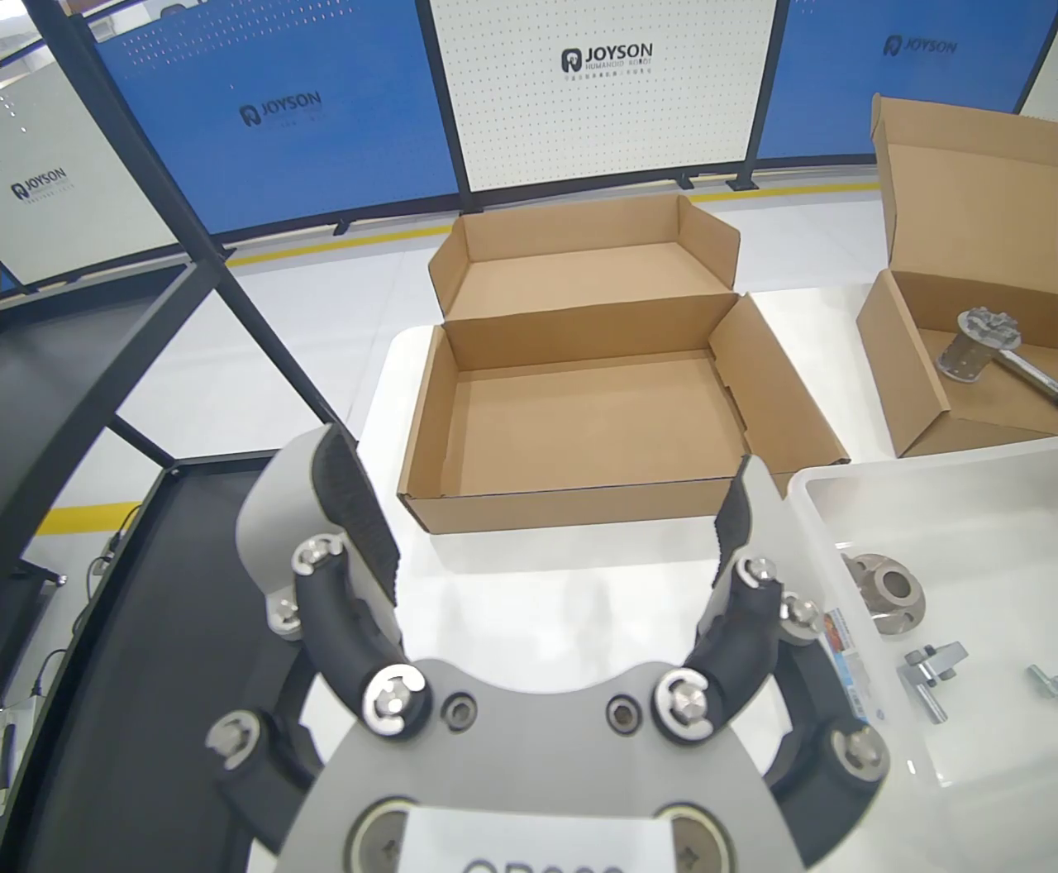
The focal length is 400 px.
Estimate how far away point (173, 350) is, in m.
1.518
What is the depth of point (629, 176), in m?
1.880
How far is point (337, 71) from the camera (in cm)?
145.7
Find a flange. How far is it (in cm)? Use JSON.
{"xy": [888, 589], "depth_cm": 26.7}
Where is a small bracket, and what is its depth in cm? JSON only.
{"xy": [930, 670], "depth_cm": 23.2}
